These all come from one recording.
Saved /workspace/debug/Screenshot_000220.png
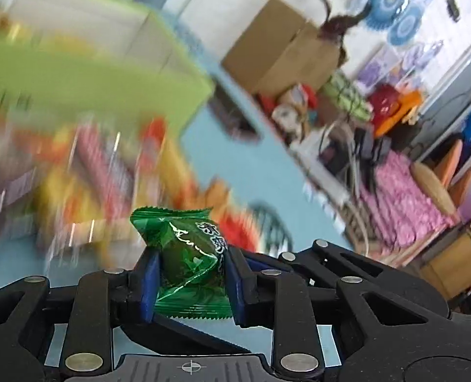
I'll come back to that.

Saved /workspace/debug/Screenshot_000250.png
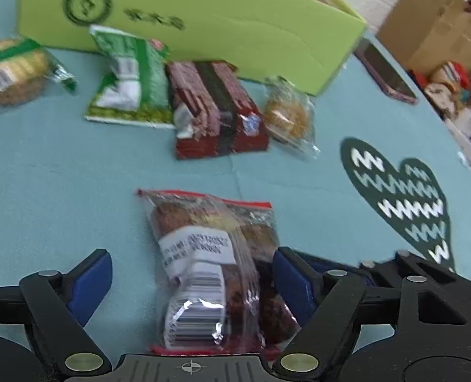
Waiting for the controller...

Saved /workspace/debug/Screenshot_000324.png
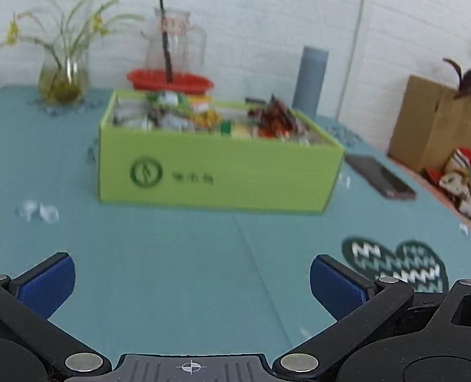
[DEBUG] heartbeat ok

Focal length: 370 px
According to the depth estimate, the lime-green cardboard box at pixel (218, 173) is 400 millimeters from the camera.
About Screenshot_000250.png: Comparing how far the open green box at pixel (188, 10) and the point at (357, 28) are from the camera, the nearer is the open green box at pixel (188, 10).
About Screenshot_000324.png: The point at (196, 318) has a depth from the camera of 273 millimeters.
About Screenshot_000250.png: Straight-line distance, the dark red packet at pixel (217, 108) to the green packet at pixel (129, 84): 57 millimeters.
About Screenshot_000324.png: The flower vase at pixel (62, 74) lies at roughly 647 millimeters from the camera.
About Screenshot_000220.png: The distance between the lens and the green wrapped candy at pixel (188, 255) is 134 millimeters.
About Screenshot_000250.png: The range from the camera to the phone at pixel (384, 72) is 475 millimeters.
